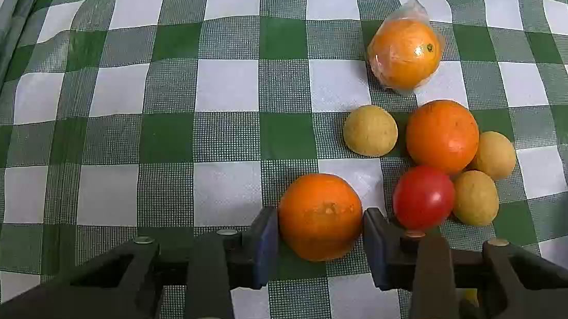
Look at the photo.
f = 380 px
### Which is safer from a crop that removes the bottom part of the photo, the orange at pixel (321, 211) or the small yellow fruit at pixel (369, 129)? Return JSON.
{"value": "the small yellow fruit"}

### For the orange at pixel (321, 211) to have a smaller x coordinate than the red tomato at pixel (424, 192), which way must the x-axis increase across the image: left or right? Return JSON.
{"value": "right"}

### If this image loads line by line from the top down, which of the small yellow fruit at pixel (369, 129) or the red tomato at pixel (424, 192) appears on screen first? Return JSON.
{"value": "the small yellow fruit"}

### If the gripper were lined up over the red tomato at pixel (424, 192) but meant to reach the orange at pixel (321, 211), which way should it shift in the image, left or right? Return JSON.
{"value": "left"}

